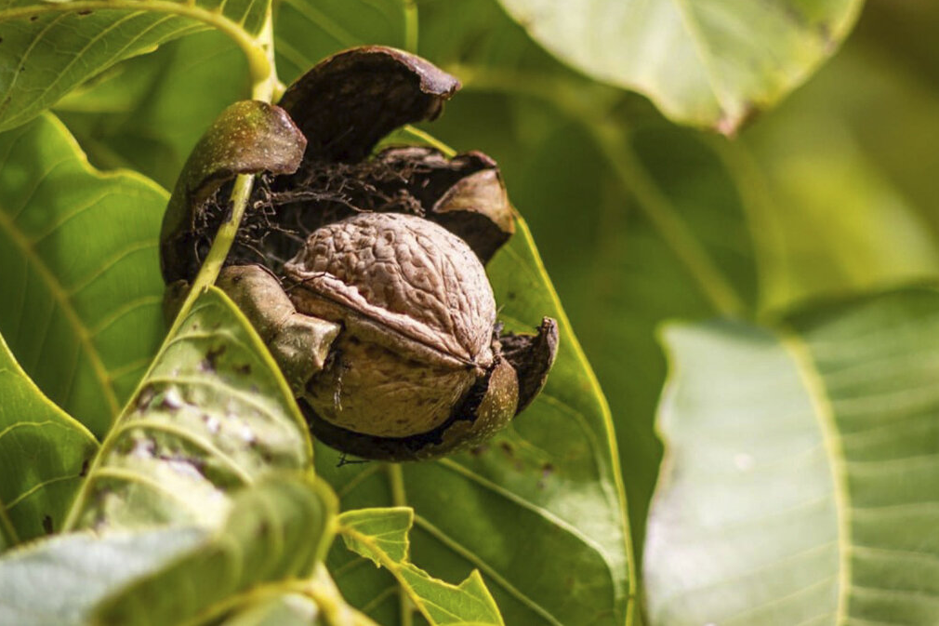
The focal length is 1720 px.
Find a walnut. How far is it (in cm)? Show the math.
Pixel: (365, 261)
Edge pixels: (282, 100), (466, 446)
Apparent span = √((466 - 282)² + (446 - 100)²) = 392 px
Real span ≈ 6.0 cm
Depth = focal length · real span / apparent span = 1720 · 6.0 / 392 = 26.3 cm
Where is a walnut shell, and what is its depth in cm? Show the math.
Pixel: (395, 320)
Edge pixels: (371, 213), (417, 432)
Apparent span = √((417 - 371)² + (432 - 213)²) = 224 px
Real span ≈ 3.4 cm
Depth = focal length · real span / apparent span = 1720 · 3.4 / 224 = 26.1 cm
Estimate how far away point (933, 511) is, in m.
0.339
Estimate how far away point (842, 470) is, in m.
0.354
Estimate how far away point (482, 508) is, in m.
0.301
